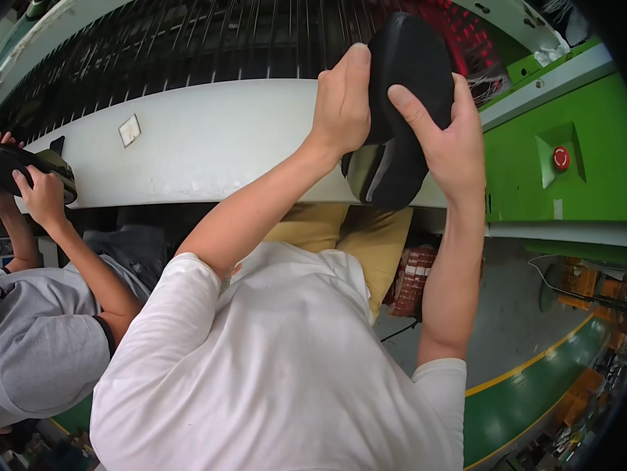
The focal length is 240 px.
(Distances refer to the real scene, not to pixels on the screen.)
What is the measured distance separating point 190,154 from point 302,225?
274 millimetres

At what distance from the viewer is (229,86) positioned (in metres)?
0.370

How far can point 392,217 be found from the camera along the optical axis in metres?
0.611

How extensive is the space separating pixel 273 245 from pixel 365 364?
0.302 m

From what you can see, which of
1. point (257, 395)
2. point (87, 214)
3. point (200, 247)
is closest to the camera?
point (257, 395)

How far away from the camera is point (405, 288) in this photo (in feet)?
2.177

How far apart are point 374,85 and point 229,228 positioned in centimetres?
23.6

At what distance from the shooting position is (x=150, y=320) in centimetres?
19.1

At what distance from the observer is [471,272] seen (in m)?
0.245

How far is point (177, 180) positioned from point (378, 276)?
493 millimetres

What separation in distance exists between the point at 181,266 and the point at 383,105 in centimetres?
29.2

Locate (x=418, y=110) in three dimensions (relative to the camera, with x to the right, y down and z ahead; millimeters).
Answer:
(100, -115, 187)

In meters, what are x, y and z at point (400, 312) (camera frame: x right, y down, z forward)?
(0.271, 0.233, 0.675)

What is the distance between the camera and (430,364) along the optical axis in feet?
0.937

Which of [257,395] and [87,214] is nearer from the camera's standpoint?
[257,395]

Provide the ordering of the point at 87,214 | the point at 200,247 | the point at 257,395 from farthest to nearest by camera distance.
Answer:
the point at 87,214
the point at 200,247
the point at 257,395

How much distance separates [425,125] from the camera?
7.52 inches

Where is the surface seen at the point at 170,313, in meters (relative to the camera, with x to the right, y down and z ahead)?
(-0.145, 0.081, 0.206)

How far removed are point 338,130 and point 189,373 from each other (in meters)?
0.269

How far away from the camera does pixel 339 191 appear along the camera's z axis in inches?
16.93

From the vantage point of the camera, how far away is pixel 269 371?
0.200 m

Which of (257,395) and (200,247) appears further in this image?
(200,247)
